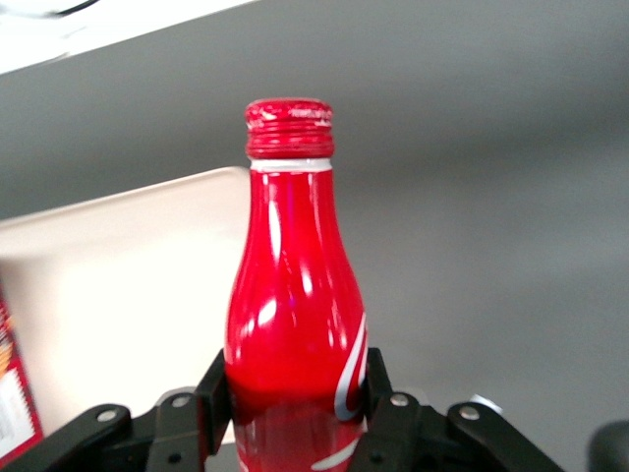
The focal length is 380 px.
Input: depth of point (x=593, y=312)
[cm]
Output: 33.7 centimeters
Input: I'd like the distance from the camera to point (x=546, y=34). [cm]
Output: 32.8 centimeters
Input: distance camera point (x=407, y=80)
[cm]
Output: 34.3 centimeters
Input: Taking depth into account, what's the distance between point (x=593, y=312) and the tray at (x=128, y=294)? [cm]
Output: 44.1 centimeters
Input: how far away is the tray at (x=128, y=294) from the camera in this shot
[cm]
Output: 38.1 centimeters
